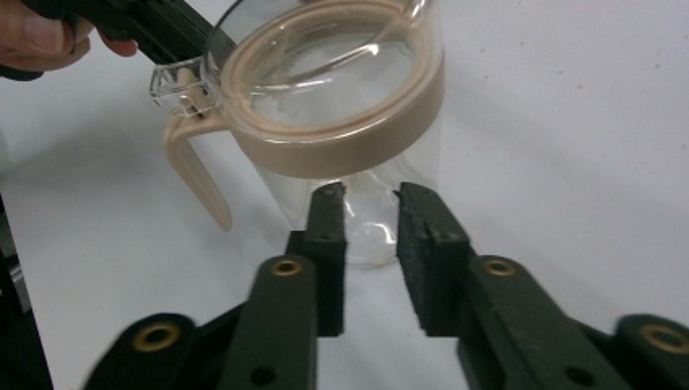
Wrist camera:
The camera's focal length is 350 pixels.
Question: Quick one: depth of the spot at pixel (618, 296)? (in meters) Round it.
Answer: 0.14 m.

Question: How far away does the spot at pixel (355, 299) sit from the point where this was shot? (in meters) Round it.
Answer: 0.17 m.

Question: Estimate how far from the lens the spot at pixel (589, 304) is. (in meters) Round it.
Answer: 0.14 m.

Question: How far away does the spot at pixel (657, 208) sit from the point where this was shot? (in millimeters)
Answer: 160 mm.

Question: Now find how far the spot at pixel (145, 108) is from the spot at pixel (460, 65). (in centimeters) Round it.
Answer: 25 cm.

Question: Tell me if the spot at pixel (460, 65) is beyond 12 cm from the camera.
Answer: Yes.

